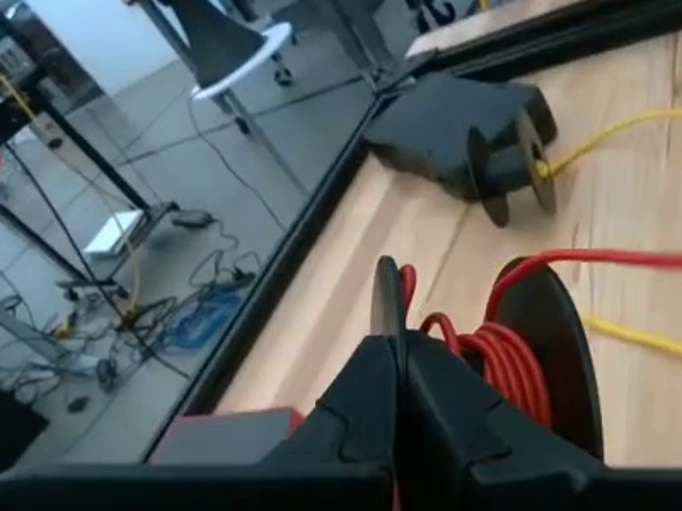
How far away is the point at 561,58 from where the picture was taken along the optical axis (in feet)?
1.52

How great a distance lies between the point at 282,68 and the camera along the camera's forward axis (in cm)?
376.9

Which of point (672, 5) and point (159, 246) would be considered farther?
point (159, 246)

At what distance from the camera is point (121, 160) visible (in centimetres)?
433.9

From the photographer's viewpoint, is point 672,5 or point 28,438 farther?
point 28,438

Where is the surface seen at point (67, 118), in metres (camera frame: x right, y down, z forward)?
(-1.299, -0.652, 2.628)

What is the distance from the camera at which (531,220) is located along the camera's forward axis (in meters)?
0.35

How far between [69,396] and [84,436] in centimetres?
34.9

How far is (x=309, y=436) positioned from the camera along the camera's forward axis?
0.209 ft

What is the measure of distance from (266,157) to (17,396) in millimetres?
1589

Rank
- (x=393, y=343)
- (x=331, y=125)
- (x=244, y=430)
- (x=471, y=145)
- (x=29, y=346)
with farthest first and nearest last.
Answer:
(x=331, y=125), (x=29, y=346), (x=471, y=145), (x=244, y=430), (x=393, y=343)

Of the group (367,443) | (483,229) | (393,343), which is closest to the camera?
(367,443)

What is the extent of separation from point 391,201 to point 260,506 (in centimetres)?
43.7

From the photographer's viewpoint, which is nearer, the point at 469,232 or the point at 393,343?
the point at 393,343

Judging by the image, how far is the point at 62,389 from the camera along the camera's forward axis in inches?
90.25

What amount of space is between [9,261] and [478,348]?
158.80 inches

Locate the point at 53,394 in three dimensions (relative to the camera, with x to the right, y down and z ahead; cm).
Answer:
(-120.9, 58.5, 231.6)

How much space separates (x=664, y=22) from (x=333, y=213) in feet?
0.98

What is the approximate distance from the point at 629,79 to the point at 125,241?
101.38 inches

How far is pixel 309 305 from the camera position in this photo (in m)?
0.42

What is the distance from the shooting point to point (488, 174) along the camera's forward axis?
0.35m

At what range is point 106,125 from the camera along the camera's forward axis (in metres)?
5.14

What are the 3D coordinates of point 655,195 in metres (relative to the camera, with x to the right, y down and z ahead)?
(0.180, -0.035, 0.312)
